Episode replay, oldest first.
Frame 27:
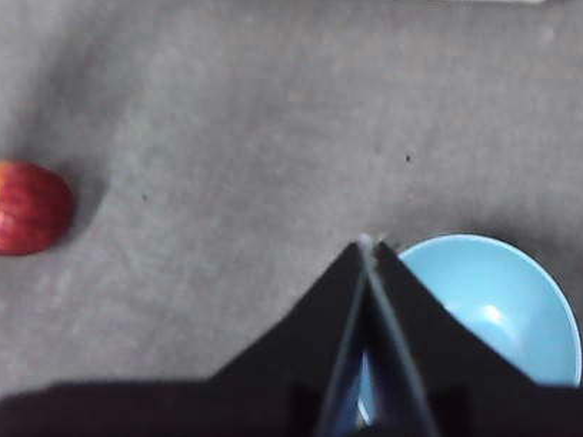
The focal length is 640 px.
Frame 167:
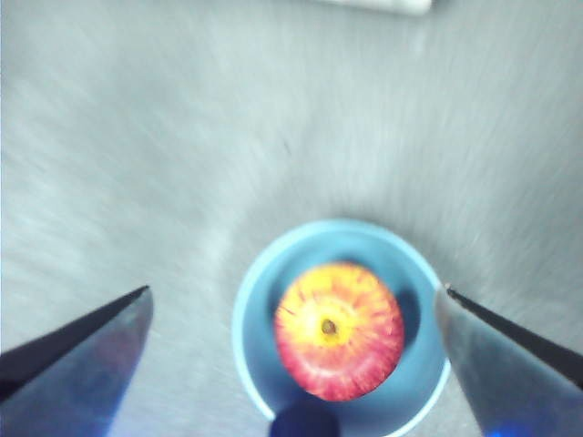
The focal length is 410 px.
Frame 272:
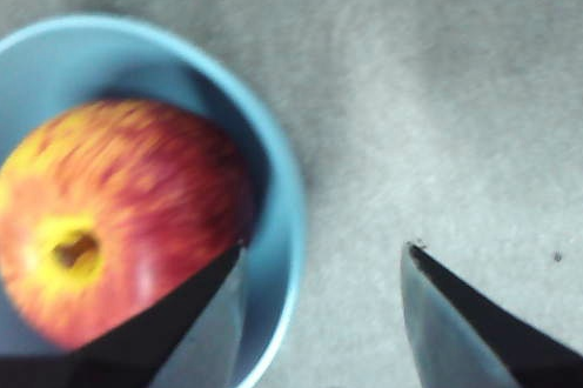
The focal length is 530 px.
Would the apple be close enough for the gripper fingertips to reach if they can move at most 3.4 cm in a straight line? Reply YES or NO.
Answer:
NO
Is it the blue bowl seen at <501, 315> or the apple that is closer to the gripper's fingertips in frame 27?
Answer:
blue bowl
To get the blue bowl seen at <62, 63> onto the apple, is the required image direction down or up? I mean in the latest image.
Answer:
down
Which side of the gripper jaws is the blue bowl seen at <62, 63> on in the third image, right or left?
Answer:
left
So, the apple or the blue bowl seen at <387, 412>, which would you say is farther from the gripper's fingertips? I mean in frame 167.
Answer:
blue bowl
